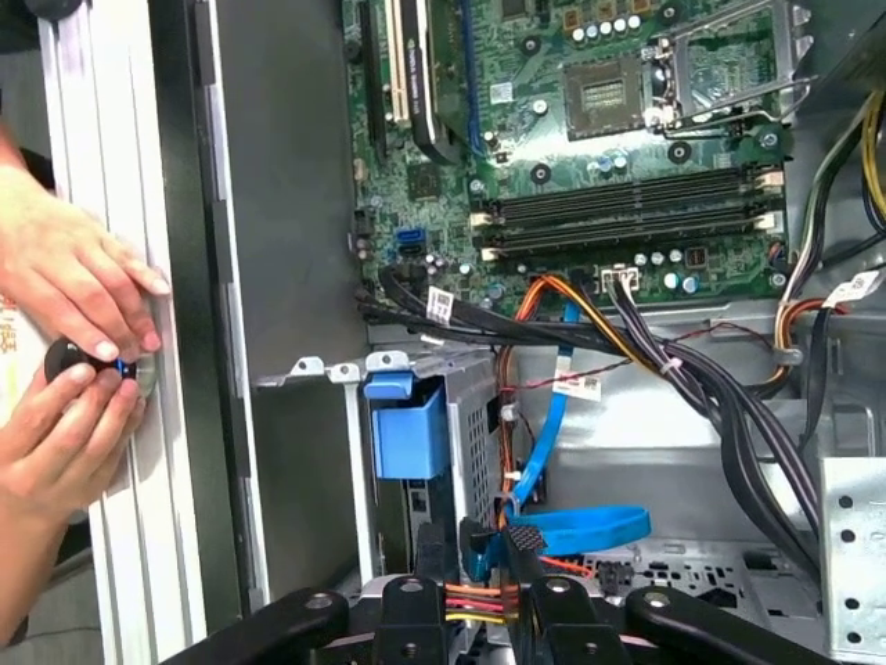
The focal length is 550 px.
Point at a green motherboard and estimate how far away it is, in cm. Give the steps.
Pixel: (546, 165)
Endpoints: (355, 157), (785, 157)
Apparent size = 785 − 355 = 430 px
Physical size ≈ 24.5 cm
Depth = focal length × physical size / apparent size = 550 × 24.5 / 430 = 31.3 cm
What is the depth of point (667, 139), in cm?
29.6
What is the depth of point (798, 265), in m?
0.27
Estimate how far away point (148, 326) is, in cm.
42.6
